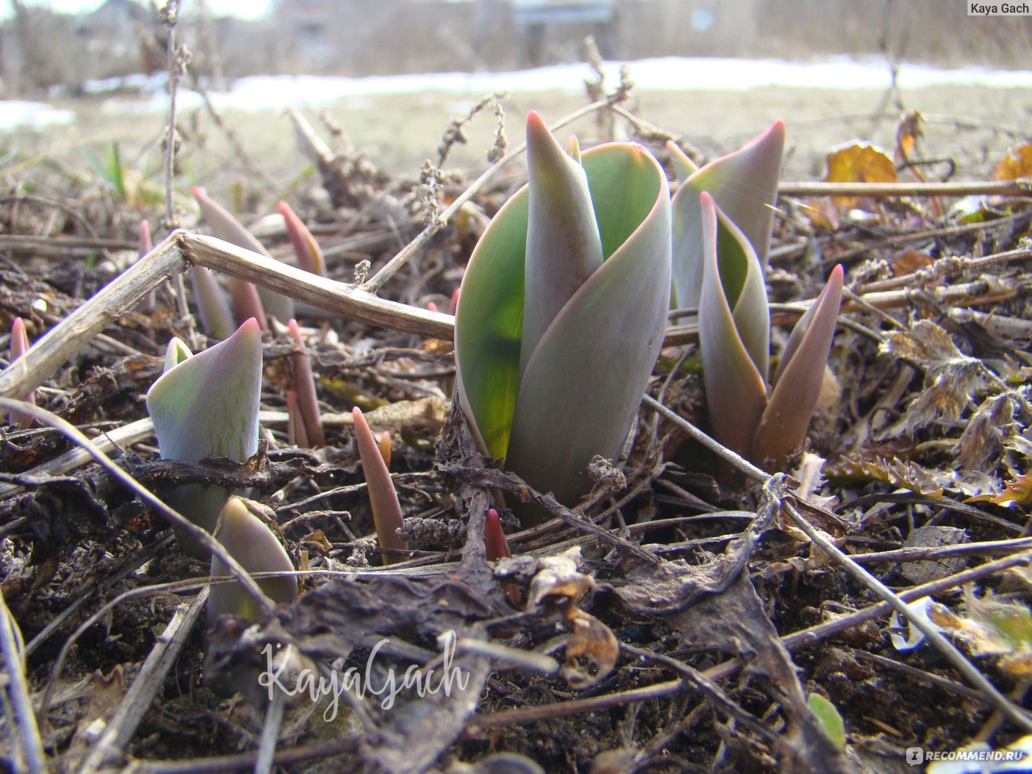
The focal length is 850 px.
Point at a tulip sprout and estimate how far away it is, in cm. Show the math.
Location: (567, 311)
Edges: (529, 481), (601, 147)
Size in pixels = √((601 - 529)² + (481 - 147)²) = 342 px
Real size ≈ 7.6 cm
Distance from the camera = focal length · real size / size in pixels = 850 · 7.6 / 342 = 18.9 cm
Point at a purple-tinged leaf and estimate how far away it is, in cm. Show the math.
Location: (600, 333)
Edges: (556, 496), (649, 156)
Size in pixels = √((649 - 556)² + (496 - 156)²) = 352 px
Real size ≈ 7.8 cm
Distance from the camera = focal length · real size / size in pixels = 850 · 7.8 / 352 = 18.8 cm
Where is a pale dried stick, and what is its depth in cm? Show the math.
Location: (312, 287)
Edges: (178, 244), (451, 333)
Size in pixels = √((451 - 178)² + (333 - 244)²) = 287 px
Real size ≈ 6.7 cm
Distance from the camera = focal length · real size / size in pixels = 850 · 6.7 / 287 = 19.8 cm
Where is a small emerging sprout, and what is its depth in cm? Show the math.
Location: (751, 349)
Edges: (707, 194), (782, 464)
Size in pixels = √((782 - 707)² + (464 - 194)²) = 280 px
Real size ≈ 7.2 cm
Distance from the camera = focal length · real size / size in pixels = 850 · 7.2 / 280 = 21.9 cm
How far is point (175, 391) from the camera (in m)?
0.183
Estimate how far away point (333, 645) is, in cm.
15.3
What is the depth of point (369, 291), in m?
0.209
